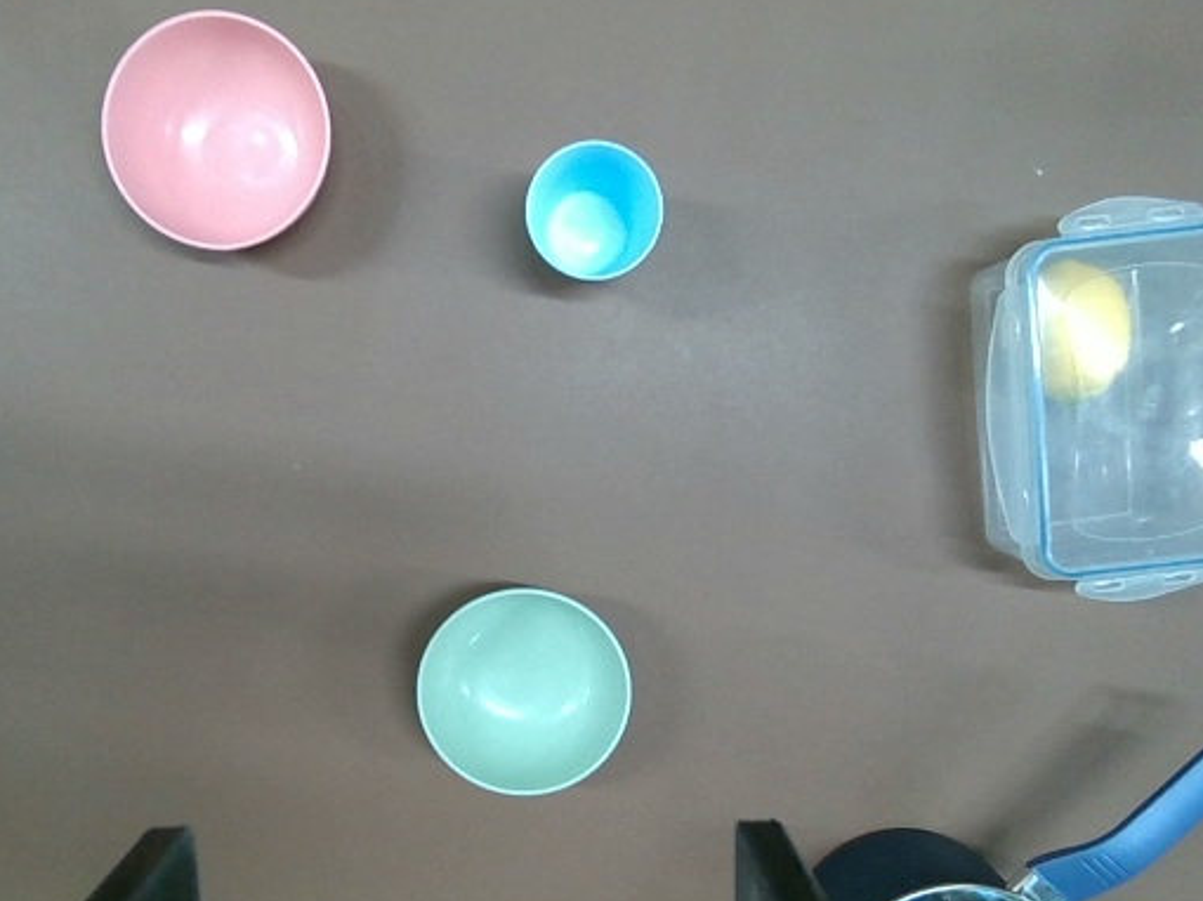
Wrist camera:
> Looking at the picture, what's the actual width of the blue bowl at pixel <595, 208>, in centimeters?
8.2 cm
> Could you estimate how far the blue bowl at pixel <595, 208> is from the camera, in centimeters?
57.7 cm
